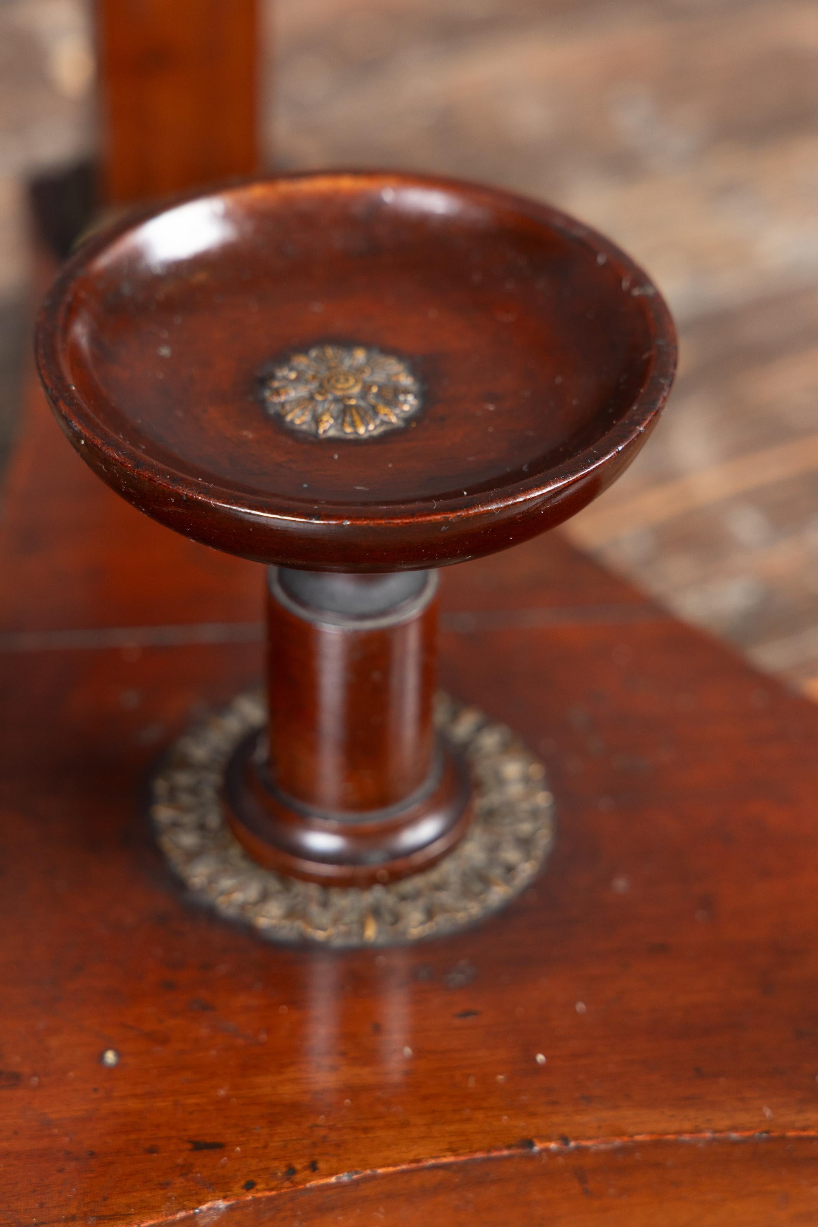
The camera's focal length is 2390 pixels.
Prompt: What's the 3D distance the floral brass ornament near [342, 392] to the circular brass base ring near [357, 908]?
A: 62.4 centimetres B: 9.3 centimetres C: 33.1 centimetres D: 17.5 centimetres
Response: B

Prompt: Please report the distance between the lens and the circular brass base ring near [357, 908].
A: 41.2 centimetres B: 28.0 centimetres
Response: A

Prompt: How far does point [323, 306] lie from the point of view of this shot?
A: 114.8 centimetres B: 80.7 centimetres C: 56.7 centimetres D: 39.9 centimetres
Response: D

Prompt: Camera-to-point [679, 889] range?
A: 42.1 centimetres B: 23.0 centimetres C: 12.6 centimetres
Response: A

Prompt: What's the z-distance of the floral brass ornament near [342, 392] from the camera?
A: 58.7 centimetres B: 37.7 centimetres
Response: B

